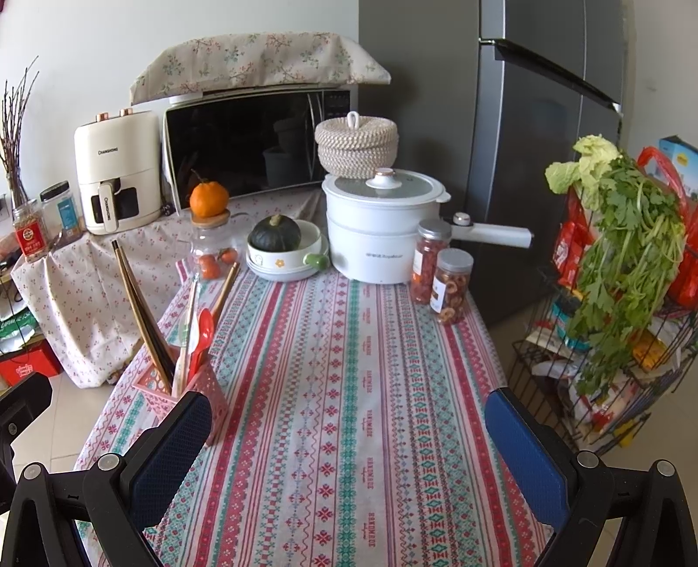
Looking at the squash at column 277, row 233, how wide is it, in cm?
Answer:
Around 10.1 cm, I'd say.
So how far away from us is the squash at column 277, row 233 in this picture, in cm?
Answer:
Close to 60.8 cm.
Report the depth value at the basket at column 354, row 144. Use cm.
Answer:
55.5 cm.
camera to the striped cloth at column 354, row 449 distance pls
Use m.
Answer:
It's about 0.353 m away.
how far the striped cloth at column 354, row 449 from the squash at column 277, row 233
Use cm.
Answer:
approx 42.2 cm
